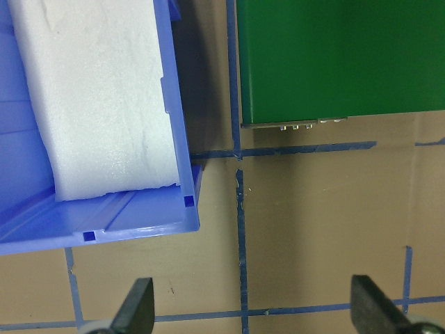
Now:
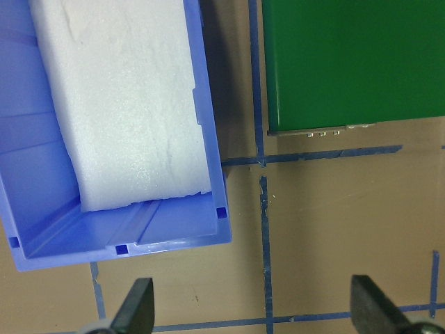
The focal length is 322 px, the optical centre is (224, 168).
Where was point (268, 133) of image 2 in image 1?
[241, 126]
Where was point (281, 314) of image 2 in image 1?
[256, 307]
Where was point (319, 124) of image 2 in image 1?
[291, 118]
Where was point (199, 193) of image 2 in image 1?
[174, 184]
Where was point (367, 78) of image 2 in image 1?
[338, 73]
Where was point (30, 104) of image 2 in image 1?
[3, 92]
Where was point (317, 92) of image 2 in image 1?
[288, 85]
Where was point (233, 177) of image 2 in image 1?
[209, 170]
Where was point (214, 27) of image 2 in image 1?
[191, 20]
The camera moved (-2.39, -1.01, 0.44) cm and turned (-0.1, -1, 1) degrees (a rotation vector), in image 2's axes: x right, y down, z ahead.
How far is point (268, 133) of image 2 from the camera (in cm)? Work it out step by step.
In image 1: (241, 126)
Lens distortion: small
Without the rotation = (241, 126) rotated by (0.1, 1, -1) degrees = (246, 125)
Shift in x = 246 - 268 = -22 px
Pixels from centre = 246 - 224 = 22 px
Depth = (focal length * move right - pixels from centre * move ahead) / shift = (322 * (-2.39) - 22 * 0.44) / (-22) = (-769.58 - 9.68) / (-22) = -779.26 / (-22) = 35.4 cm
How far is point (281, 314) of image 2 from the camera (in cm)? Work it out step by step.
In image 1: (256, 307)
Lens distortion: small
Without the rotation = (256, 307) rotated by (0.1, 1, -1) degrees = (264, 306)
Shift in x = 264 - 281 = -17 px
Pixels from centre = 264 - 224 = 40 px
Depth = (focal length * move right - pixels from centre * move ahead) / shift = (322 * (-2.39) - 40 * 0.44) / (-17) = (-769.58 - 17.6) / (-17) = -787.18 / (-17) = 46.3 cm
